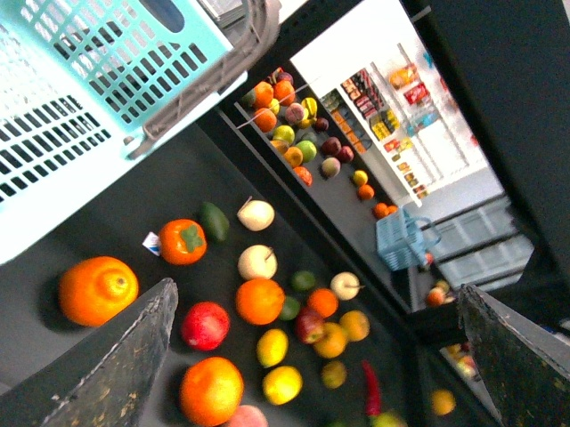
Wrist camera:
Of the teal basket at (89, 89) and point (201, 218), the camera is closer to the teal basket at (89, 89).
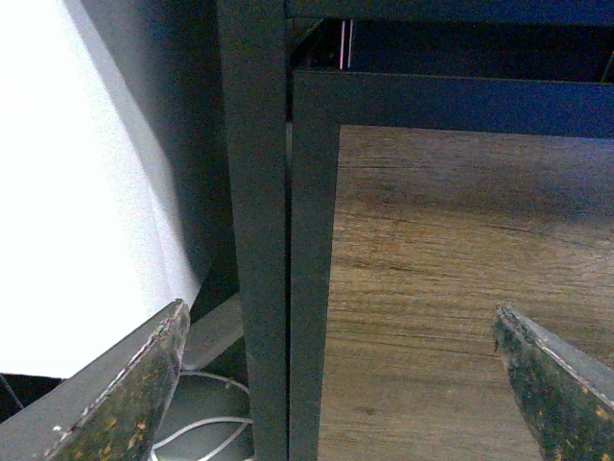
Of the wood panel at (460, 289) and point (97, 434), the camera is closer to point (97, 434).
